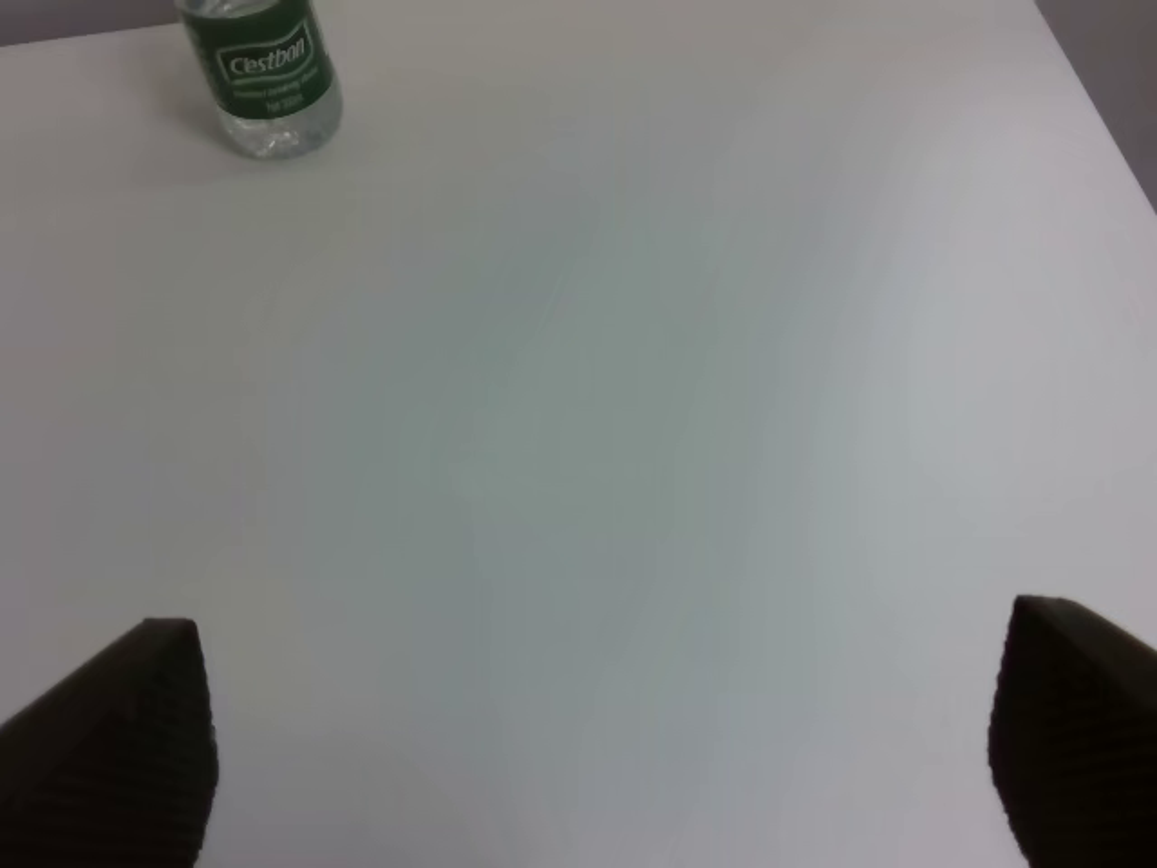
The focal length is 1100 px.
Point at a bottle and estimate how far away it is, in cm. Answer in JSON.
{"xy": [264, 78], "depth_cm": 45.1}
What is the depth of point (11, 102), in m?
0.533
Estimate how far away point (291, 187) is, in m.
0.483
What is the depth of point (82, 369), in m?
0.425
